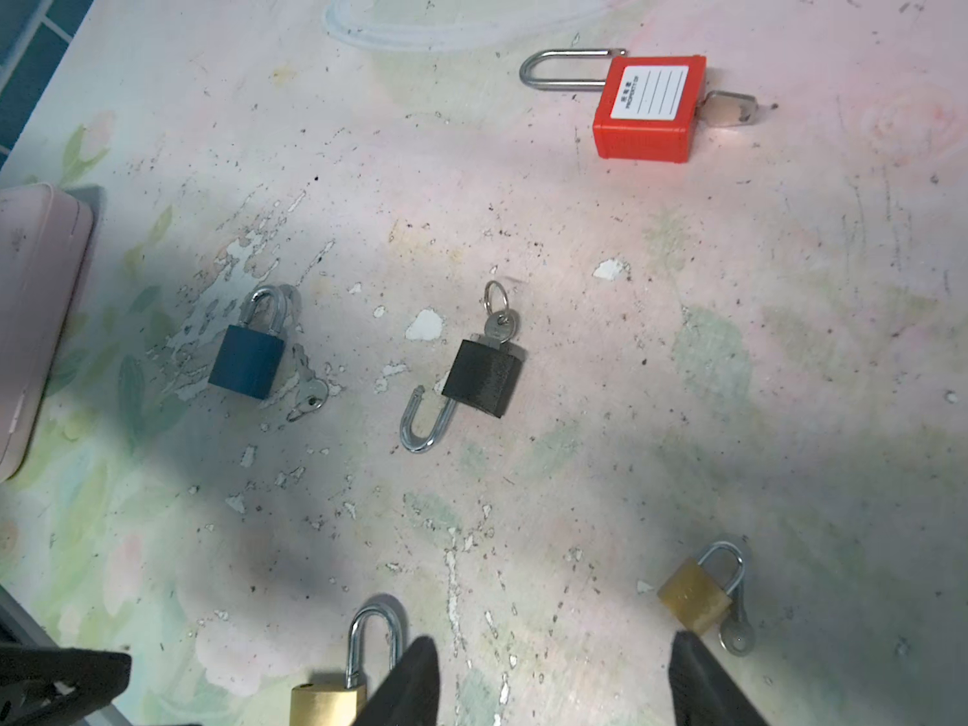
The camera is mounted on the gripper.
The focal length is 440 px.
Would moving the blue padlock @ (250, 351) leftward in the camera view bring it horizontally closer to the small brass padlock @ (691, 592)?
a) yes
b) no
b) no

Moving the blue padlock @ (250, 351) only sideways to close the gap with the small brass padlock @ (691, 592), does it go left or right?
a) right
b) left
a) right

If this photo were turned upside down, which would then appear lower in it: the small brass padlock @ (691, 592) or the blue padlock @ (250, 351)?
a) the blue padlock
b) the small brass padlock
a) the blue padlock

